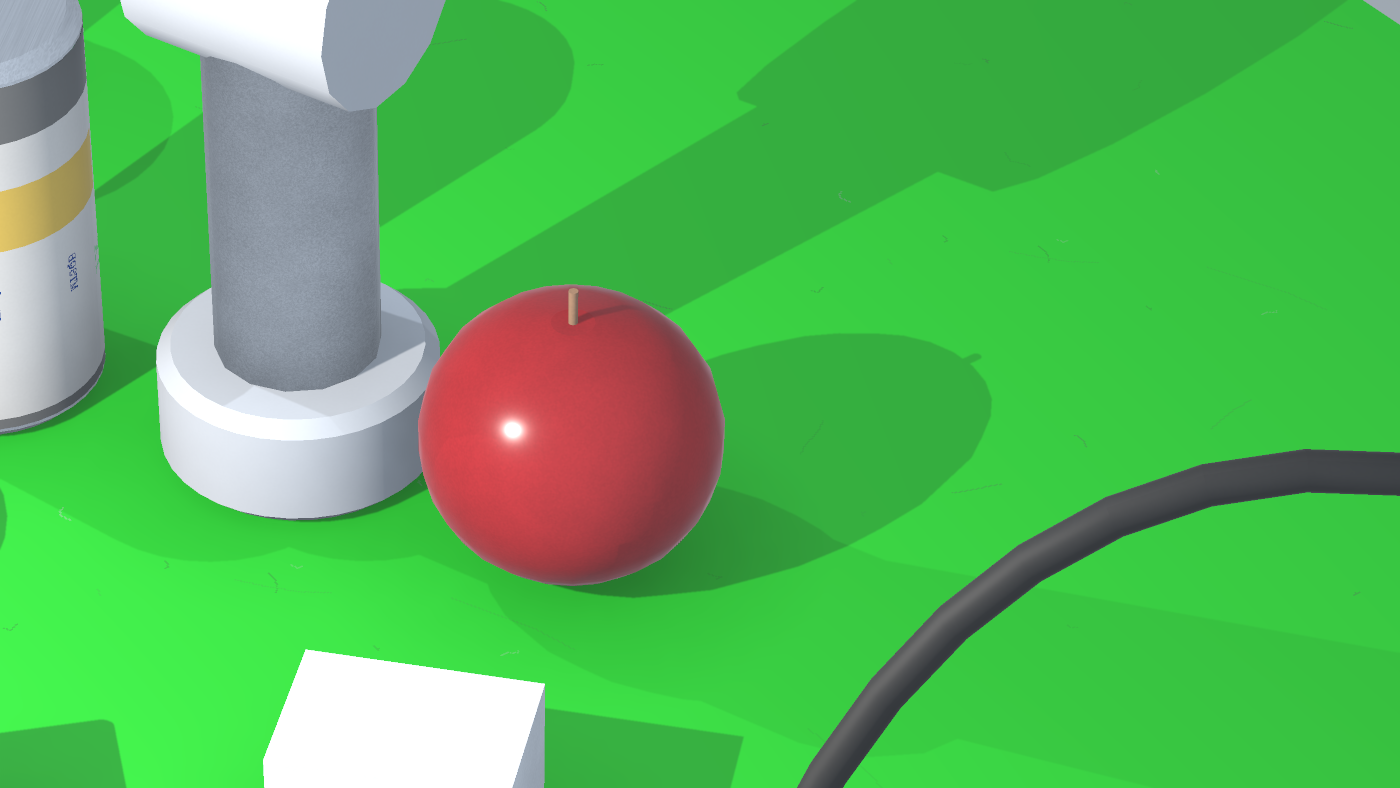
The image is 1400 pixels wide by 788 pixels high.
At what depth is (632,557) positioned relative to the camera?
3.825 ft

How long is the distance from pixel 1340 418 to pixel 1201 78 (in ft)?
0.567

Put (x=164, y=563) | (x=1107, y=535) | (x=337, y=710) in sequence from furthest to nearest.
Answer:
(x=164, y=563), (x=337, y=710), (x=1107, y=535)

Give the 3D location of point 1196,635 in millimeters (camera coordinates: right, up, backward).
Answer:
(132, -64, -1185)

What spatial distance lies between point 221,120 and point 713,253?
20.7 cm

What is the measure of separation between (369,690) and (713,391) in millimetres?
138

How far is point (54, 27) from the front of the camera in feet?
3.870

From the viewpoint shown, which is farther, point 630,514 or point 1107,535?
point 630,514

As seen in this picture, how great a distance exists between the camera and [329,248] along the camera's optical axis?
1.175m

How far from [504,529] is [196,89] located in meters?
0.274

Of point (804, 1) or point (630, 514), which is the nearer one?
point (630, 514)

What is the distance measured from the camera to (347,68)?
1.124m

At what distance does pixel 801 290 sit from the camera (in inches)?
51.23

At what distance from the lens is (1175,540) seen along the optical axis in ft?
3.989

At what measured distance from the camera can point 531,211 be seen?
4.359 feet

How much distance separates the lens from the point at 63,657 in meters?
1.165

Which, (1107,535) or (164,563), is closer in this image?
(1107,535)

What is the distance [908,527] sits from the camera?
1.217 meters

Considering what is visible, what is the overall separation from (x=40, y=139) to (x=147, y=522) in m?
0.109

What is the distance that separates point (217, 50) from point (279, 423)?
0.366 ft

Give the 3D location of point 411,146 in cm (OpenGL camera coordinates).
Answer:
(-8.8, 7.5, -135.4)

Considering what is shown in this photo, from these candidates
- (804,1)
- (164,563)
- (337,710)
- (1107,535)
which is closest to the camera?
(1107,535)

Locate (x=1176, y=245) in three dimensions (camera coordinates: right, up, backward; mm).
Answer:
(142, 44, -1324)
